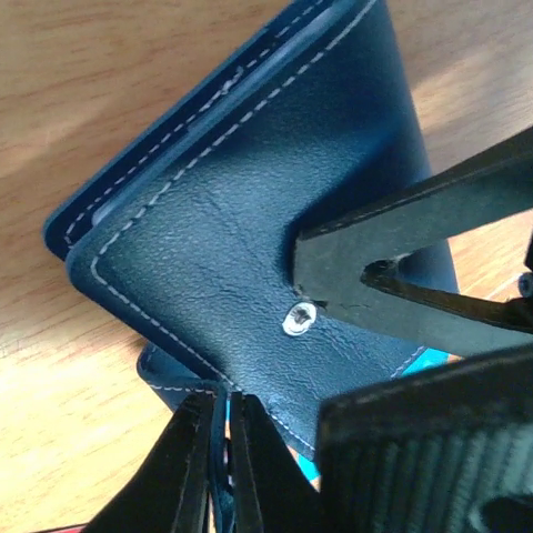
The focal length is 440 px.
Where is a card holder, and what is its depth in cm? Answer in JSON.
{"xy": [299, 132], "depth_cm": 8.1}
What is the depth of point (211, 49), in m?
0.079
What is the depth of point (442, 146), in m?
0.124
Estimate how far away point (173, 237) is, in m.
0.078
